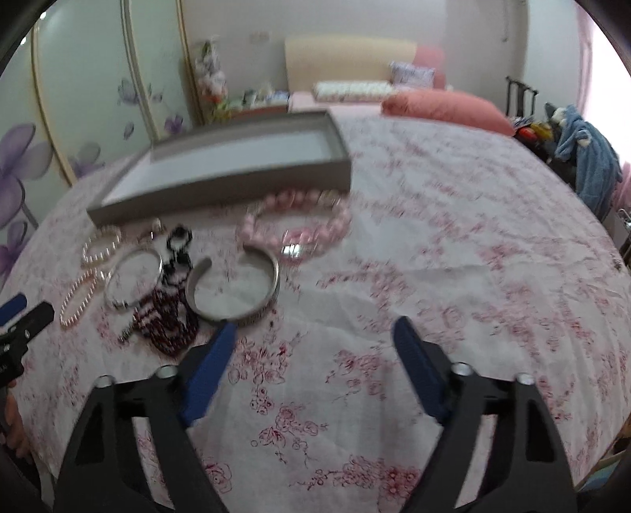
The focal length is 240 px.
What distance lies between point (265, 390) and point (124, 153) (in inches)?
59.80

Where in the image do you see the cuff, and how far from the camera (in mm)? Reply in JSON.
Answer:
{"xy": [235, 284], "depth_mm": 160}

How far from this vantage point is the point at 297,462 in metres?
0.086

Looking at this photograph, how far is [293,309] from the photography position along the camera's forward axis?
14.5 centimetres

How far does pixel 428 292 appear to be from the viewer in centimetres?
14.6

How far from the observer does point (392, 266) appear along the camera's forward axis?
0.162m

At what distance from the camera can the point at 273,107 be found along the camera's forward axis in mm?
1650

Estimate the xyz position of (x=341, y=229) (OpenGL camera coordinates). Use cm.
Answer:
(2.0, 2.1, -18.9)

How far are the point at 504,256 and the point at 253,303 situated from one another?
7.86 inches

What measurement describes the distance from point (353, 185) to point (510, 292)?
17.4cm

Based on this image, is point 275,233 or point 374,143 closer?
point 275,233

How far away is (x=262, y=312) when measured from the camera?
14.5 centimetres

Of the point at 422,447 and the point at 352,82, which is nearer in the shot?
the point at 422,447

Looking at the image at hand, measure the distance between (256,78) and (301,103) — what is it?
2.071ft

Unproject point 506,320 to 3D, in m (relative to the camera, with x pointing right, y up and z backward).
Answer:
(0.128, -0.043, -0.123)

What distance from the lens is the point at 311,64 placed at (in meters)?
1.618

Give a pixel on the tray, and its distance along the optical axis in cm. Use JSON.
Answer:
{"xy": [219, 189], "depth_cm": 20.9}

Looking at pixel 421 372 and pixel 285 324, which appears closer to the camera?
pixel 421 372

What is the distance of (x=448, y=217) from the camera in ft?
0.637
